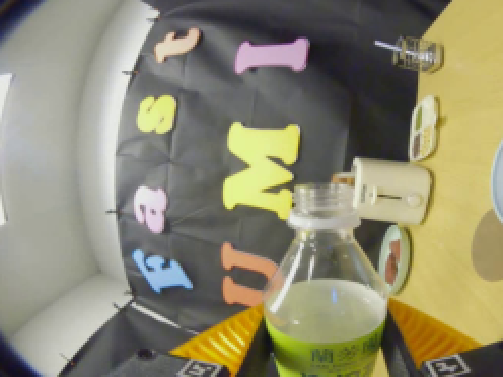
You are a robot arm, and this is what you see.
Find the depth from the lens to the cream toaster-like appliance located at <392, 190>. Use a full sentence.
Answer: In this image, the depth of the cream toaster-like appliance located at <392, 190> is roughly 441 millimetres.
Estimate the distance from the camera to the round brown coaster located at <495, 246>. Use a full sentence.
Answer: The photo places the round brown coaster located at <495, 246> at a depth of 191 millimetres.
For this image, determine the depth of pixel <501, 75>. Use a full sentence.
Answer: Seen from the camera, pixel <501, 75> lies at a depth of 187 millimetres.
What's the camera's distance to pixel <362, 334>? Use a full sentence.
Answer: The distance between the lens and pixel <362, 334> is 84 millimetres.
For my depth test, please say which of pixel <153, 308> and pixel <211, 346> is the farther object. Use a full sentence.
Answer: In terms of distance to the camera, between pixel <153, 308> and pixel <211, 346> the larger belongs to pixel <153, 308>.
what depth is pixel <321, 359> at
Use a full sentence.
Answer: Along the camera's viewing axis, pixel <321, 359> is 86 millimetres out.
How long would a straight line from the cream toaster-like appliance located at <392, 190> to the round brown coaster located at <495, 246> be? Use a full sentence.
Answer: In the real scene, the cream toaster-like appliance located at <392, 190> and the round brown coaster located at <495, 246> are separated by 264 millimetres, point to point.
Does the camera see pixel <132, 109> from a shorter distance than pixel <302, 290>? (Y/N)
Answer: N.
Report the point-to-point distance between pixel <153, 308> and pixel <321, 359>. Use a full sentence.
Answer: Measured in 3D, the distance from pixel <153, 308> to pixel <321, 359> is 1490 millimetres.
